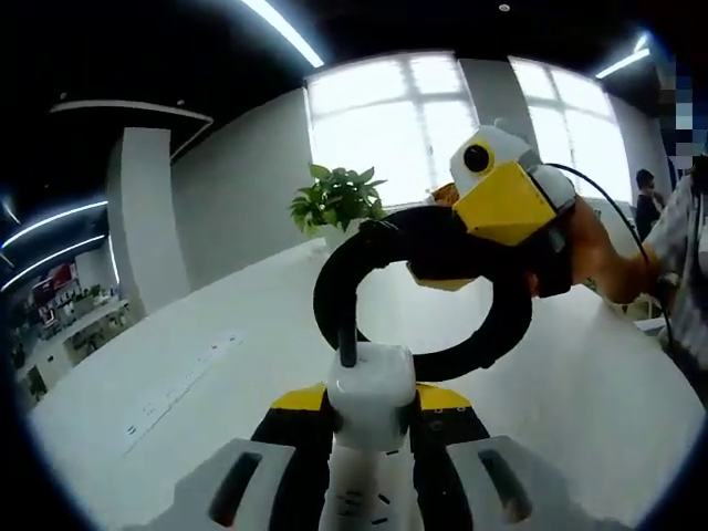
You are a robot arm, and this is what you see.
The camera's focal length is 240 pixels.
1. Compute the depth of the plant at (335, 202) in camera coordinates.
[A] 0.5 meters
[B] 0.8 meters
[B]
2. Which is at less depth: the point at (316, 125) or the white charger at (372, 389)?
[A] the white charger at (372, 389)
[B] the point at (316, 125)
[A]
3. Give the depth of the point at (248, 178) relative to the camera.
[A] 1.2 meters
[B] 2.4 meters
[B]
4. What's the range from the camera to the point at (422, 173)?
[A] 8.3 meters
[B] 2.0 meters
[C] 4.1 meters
[B]
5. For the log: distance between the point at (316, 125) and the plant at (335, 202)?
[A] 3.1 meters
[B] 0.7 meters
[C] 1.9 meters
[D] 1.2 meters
[C]
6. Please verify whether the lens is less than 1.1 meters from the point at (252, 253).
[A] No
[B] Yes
[A]
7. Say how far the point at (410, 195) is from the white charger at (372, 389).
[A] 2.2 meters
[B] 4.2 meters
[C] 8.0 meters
[A]
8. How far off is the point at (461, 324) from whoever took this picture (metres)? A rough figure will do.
0.3 meters
